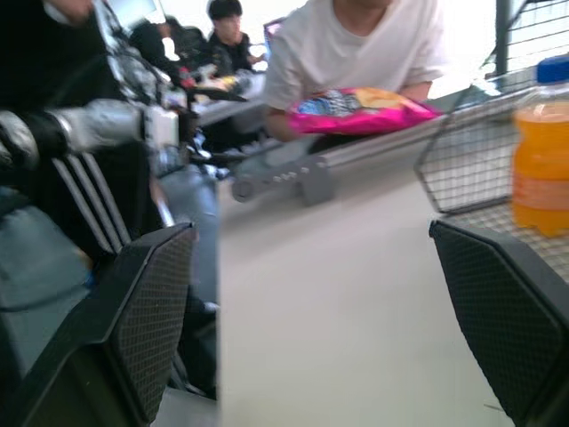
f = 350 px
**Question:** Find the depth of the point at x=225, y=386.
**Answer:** about 28.5 cm

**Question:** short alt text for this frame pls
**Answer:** Gripper over a pale tabletop in a lab

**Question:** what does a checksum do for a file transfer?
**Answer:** It lets you check that the data wasn't corrupted or changed along the way.

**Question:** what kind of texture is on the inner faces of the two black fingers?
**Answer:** They have a fine, grid-like bumpy texture.

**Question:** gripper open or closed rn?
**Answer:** It's open, with the two fingers spread wide apart.

